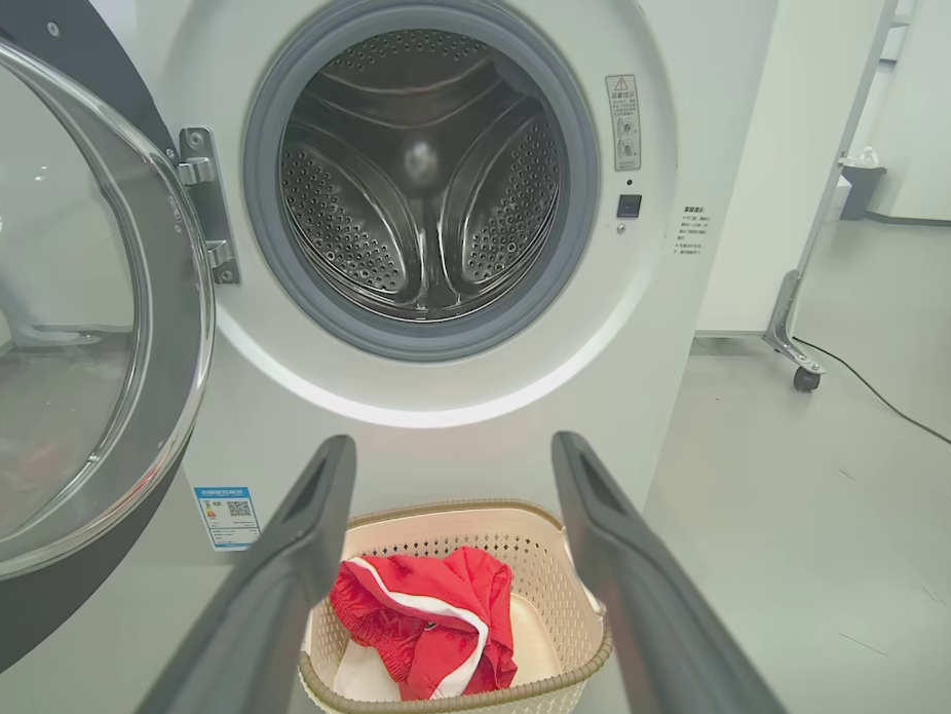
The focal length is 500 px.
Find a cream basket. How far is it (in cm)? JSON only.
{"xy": [515, 530], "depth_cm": 54.4}
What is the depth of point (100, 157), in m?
0.28
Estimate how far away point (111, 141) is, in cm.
27.3
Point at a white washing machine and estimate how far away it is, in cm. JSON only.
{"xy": [479, 150], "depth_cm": 72.2}
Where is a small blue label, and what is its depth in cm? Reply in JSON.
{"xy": [227, 512], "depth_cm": 58.7}
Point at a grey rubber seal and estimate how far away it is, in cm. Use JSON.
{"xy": [401, 340], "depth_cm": 51.7}
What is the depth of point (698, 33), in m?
0.38
